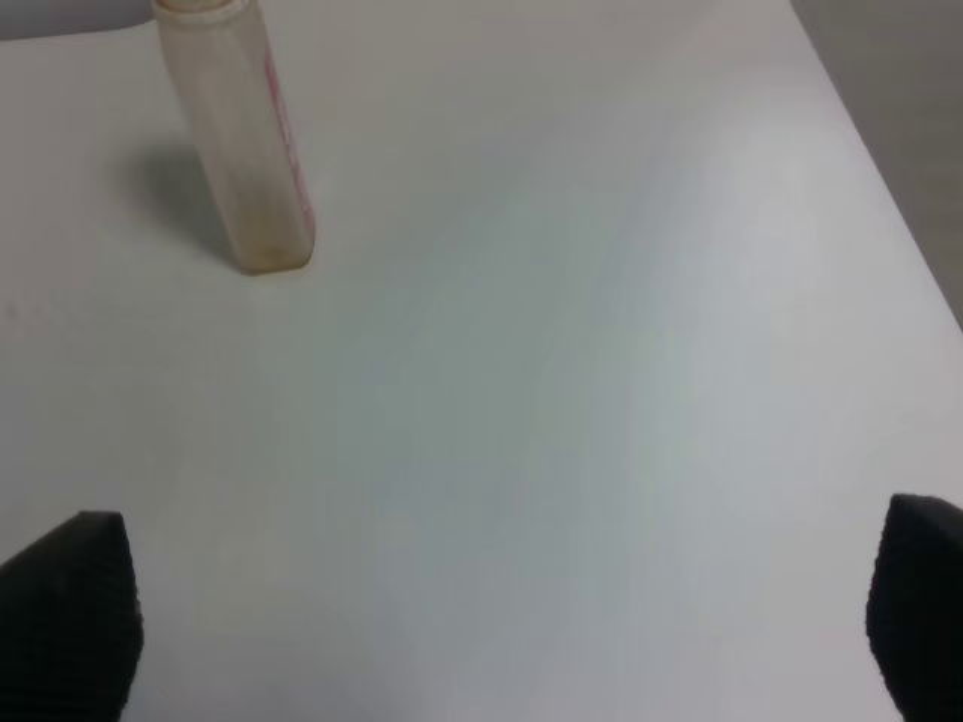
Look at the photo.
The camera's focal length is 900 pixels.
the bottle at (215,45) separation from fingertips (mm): 306
